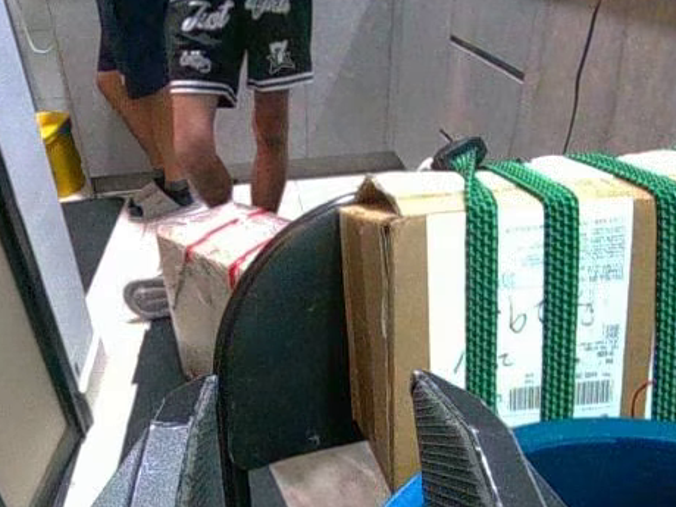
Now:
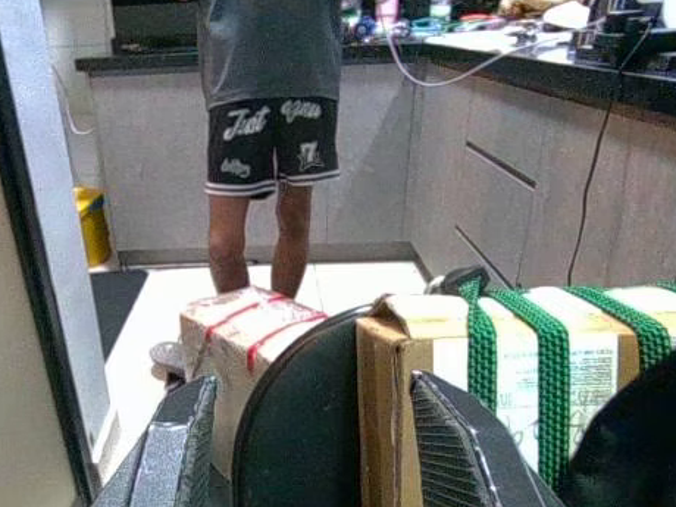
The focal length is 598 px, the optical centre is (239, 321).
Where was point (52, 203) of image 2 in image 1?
[8, 117]
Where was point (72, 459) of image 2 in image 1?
[59, 390]
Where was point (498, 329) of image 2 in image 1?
[500, 201]
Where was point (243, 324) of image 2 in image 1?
[222, 241]
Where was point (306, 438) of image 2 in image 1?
[290, 342]
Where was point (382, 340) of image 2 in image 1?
[369, 222]
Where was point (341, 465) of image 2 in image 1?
[329, 368]
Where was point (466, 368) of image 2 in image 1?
[464, 246]
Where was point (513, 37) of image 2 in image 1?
out of view
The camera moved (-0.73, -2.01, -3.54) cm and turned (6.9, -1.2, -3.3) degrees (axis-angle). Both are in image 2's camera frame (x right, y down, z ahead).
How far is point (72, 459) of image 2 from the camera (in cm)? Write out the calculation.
Same point in image 1: (59, 390)
Lens distortion: small
Without the rotation = (59, 390) rotated by (-6.9, 1.2, 3.3) degrees = (63, 453)
Disparity in x = 63 − 72 = -9 px, too small to triangulate
Depth ≈ 108.7 cm
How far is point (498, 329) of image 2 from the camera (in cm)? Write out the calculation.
Same point in image 1: (500, 201)
Lens distortion: small
Without the rotation = (500, 201) rotated by (-6.9, 1.2, 3.3) degrees = (515, 289)
Disparity in y = 289 − 329 = -40 px
Pixels from centre = 289 − 321 = -32 px
Depth = (focal length × move down − pixels from centre × move ahead) / disparity = (598 × (-2.01) − (-32) × (-3.54)) / (-40) = (-1201.98 − 113.28) / (-40) = -1315.26 / (-40) = 32.9 cm
